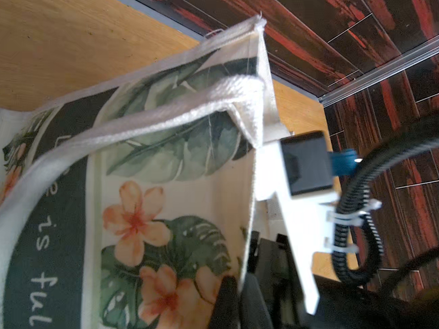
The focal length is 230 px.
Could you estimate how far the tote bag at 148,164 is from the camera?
117 mm
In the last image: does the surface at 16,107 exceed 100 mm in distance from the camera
yes
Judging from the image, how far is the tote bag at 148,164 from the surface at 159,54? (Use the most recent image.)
377 mm
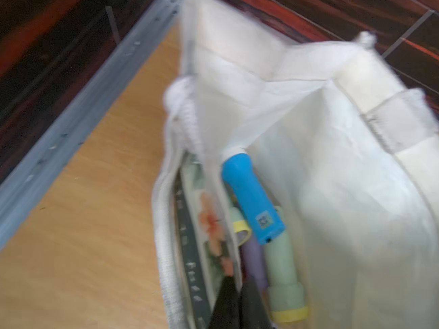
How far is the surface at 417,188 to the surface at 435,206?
15 mm
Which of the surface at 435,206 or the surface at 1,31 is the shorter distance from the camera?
the surface at 435,206
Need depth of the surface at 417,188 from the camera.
155 mm
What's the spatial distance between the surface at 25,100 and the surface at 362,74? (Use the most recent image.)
407 mm
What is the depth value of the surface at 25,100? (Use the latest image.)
328 mm
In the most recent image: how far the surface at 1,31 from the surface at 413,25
602 mm
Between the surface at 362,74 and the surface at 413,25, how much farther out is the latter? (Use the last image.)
237 mm
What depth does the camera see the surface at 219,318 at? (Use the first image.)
72 mm
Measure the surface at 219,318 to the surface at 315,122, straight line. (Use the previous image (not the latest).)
819 mm
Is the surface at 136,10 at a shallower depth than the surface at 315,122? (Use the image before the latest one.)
yes
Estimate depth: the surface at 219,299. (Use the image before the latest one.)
80 mm
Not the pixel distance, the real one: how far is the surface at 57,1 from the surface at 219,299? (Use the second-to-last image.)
438 mm
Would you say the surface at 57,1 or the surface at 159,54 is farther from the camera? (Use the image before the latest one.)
the surface at 159,54
